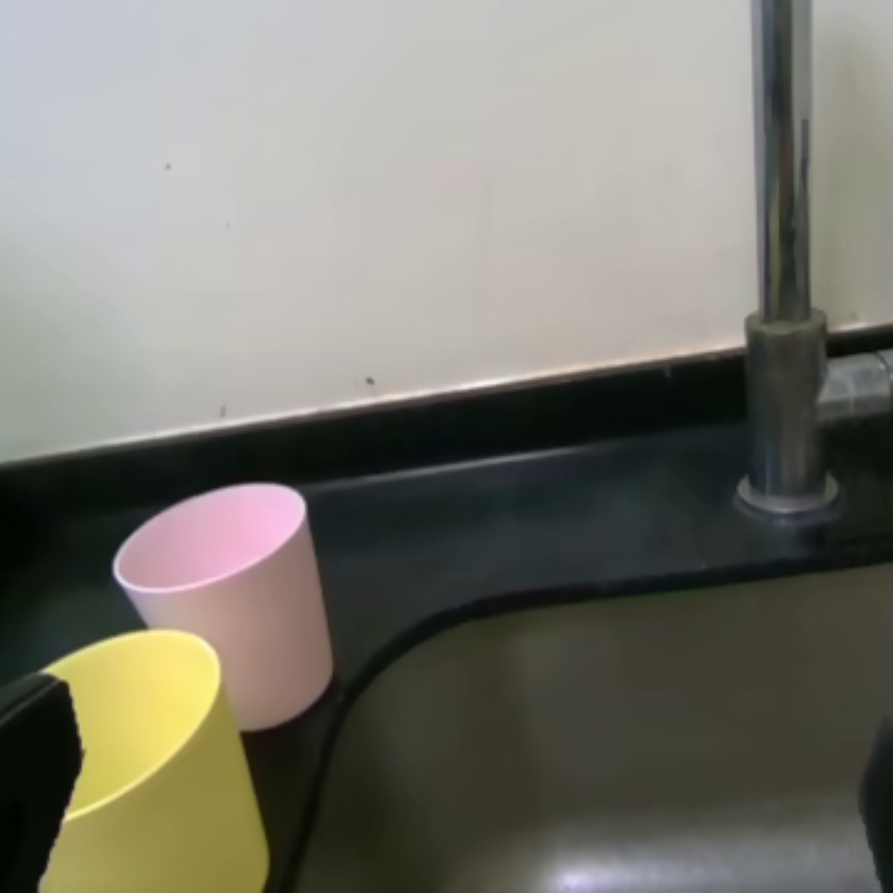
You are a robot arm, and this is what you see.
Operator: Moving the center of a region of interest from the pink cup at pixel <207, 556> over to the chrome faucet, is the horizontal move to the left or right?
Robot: Right.
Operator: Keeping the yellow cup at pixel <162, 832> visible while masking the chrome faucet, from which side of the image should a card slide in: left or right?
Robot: Right.
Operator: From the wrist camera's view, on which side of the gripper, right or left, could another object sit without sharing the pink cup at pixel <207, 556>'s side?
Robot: Right.
